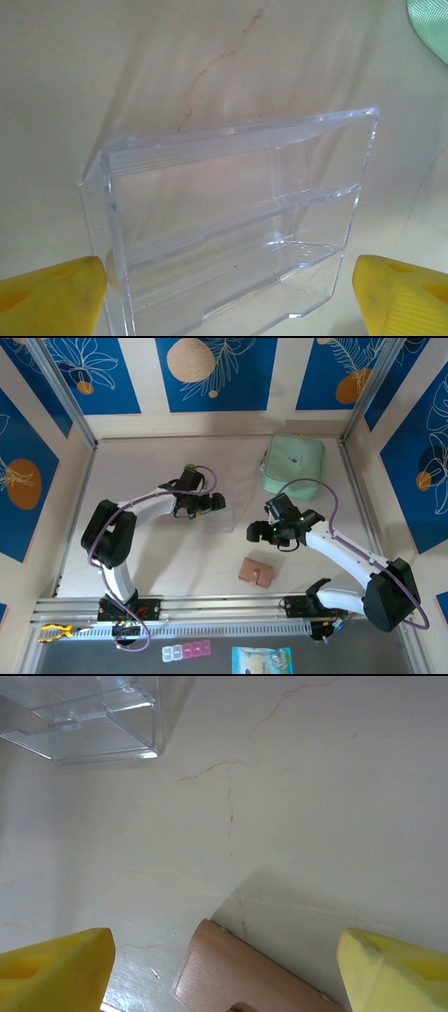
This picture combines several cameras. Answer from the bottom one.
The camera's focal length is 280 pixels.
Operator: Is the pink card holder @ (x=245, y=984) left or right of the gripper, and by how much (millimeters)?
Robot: 13 to the right
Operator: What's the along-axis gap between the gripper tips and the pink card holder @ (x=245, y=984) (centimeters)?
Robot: 5
